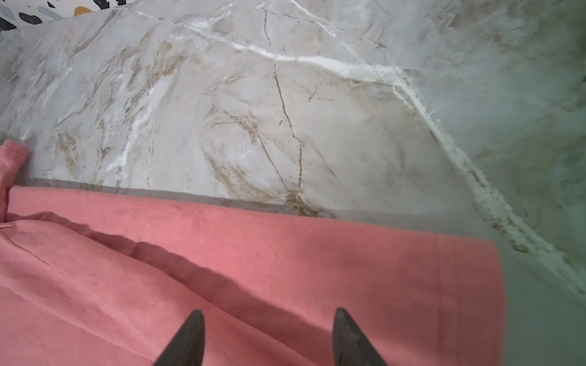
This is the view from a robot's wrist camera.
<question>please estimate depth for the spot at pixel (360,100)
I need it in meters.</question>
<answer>Approx. 0.173 meters</answer>
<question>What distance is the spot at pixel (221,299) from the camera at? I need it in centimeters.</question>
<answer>Approx. 15.8 centimeters</answer>
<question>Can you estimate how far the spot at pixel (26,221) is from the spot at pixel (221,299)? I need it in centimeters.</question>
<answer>Approx. 21.7 centimeters</answer>
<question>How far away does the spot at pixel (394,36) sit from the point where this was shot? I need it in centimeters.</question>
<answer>Approx. 17.9 centimeters</answer>
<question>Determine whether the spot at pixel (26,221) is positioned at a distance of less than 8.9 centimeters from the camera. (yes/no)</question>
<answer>No</answer>
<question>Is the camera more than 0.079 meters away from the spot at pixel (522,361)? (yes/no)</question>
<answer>Yes</answer>
